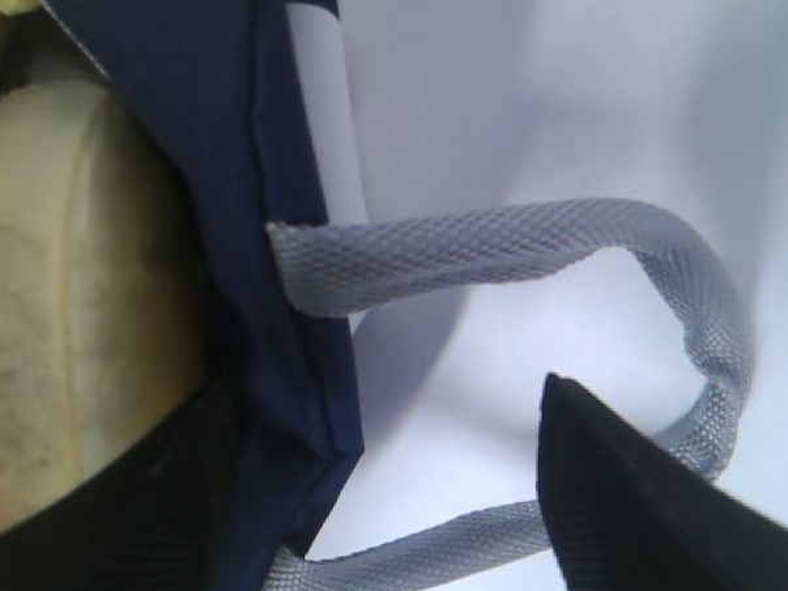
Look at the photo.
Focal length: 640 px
right shift needed to reach the banana @ <86, 339>? Write 1 for yes and 0 for no.
0

am I lined up on the grey strap @ <341, 271> to within 1 centimeter
Write 1 for yes and 0 for no.
0

Measured only along the gripper's pointing direction, how far away from the fingertips is the banana @ <86, 339>? I need it in cm.
2.0 centimeters

how far do I still have to push forward to be even with the grey strap @ <341, 271>
I need it in cm.
0.8 centimeters

